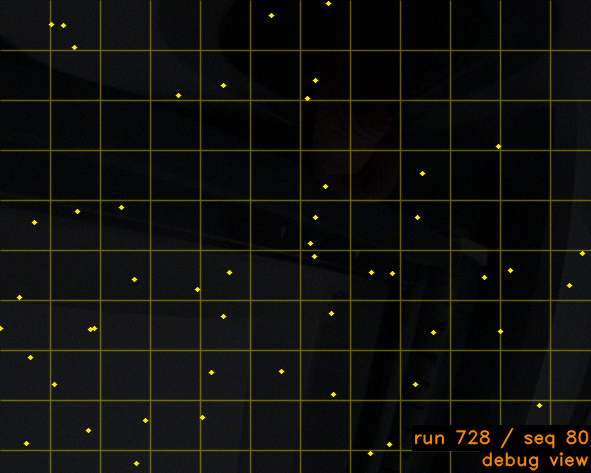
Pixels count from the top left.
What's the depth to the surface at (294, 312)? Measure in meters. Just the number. 0.191
